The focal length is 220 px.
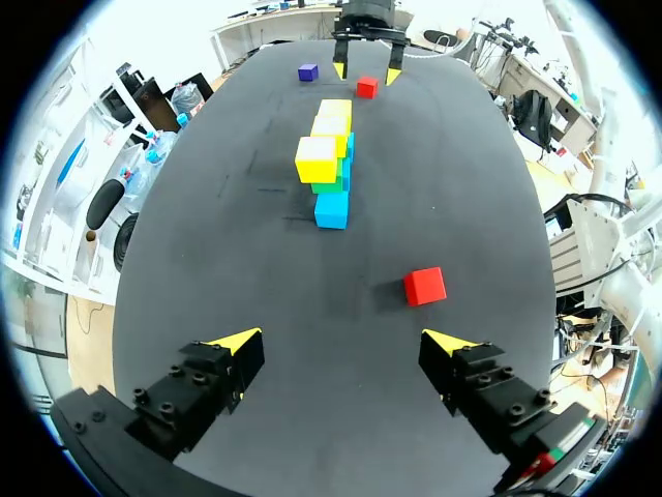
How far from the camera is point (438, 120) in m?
0.296

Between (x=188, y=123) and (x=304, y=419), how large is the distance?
0.550m

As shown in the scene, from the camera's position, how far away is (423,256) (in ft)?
0.733

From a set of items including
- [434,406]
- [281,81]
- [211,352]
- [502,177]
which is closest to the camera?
[211,352]

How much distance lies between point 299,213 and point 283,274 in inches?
2.81

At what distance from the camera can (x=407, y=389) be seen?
0.593 feet

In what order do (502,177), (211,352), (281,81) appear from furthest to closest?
(281,81) > (502,177) > (211,352)

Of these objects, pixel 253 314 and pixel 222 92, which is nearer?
pixel 253 314

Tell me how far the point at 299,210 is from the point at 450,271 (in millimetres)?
183

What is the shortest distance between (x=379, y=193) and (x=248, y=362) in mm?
222

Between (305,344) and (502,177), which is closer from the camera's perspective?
(305,344)

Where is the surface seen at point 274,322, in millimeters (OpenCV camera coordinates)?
(-67, 70, 205)

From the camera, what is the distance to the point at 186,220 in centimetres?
24.4

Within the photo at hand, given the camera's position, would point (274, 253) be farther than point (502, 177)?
No

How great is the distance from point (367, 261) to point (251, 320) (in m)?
0.136

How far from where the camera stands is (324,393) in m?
0.182

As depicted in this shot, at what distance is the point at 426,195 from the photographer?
9.74 inches

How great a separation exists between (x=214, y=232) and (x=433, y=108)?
1.353ft

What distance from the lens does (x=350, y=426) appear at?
169 mm

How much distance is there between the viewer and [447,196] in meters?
0.247

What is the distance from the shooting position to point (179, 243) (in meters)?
0.233

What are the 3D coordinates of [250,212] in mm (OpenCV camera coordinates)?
(-108, -49, 244)

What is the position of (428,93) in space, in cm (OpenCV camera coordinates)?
(17.8, -32.2, 32.6)
